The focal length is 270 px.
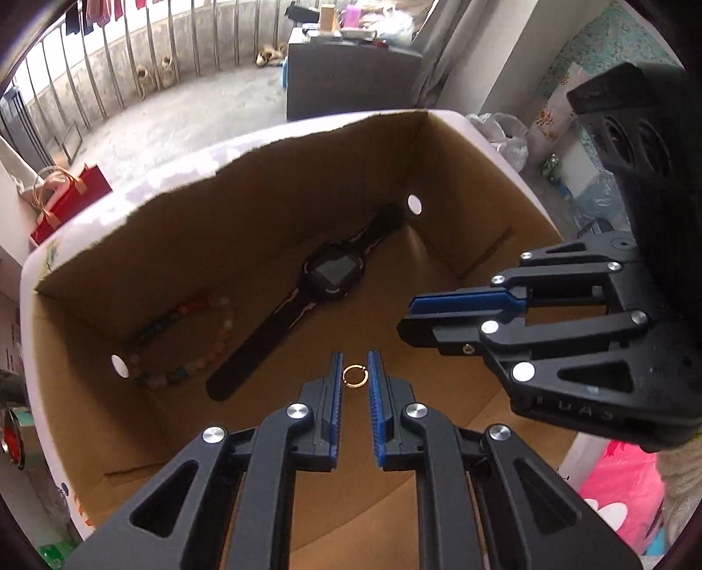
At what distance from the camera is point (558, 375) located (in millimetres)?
69

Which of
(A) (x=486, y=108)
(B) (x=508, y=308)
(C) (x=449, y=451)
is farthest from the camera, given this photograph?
(A) (x=486, y=108)

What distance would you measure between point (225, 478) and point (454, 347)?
0.10 meters

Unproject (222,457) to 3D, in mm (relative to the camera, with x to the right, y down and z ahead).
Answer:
(-36, 45, 60)

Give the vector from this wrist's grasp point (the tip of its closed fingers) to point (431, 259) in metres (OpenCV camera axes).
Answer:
(0.083, -0.074, 0.141)

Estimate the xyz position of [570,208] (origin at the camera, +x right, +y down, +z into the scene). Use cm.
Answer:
(142.7, -57.5, 128.0)

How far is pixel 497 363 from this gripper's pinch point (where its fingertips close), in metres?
0.07

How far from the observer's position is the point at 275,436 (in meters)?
0.07

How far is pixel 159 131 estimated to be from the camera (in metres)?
0.95

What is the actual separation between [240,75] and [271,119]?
77.7 cm

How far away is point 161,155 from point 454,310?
1353 millimetres

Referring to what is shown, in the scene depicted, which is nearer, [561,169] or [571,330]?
[571,330]

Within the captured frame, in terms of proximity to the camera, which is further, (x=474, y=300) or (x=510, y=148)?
(x=510, y=148)

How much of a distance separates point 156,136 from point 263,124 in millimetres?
588

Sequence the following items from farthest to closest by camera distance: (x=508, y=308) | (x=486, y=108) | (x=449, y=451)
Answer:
(x=486, y=108) → (x=508, y=308) → (x=449, y=451)

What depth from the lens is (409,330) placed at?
0.442ft

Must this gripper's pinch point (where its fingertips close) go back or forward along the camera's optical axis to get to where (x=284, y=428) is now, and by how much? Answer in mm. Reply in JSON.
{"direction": "back", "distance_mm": 60}

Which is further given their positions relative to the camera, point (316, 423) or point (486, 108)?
point (486, 108)

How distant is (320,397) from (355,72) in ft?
3.96

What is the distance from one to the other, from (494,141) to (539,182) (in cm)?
50.2

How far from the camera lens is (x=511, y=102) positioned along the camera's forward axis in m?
1.05

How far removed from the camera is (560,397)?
0.06 m

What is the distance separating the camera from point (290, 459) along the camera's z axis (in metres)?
0.06

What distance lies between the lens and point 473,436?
0.239 feet

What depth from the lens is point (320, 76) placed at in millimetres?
823

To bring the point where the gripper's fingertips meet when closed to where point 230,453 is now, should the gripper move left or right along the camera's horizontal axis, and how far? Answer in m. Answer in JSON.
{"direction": "left", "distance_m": 0.036}

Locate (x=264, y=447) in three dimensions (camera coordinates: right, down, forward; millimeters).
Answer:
(-23, 40, 62)
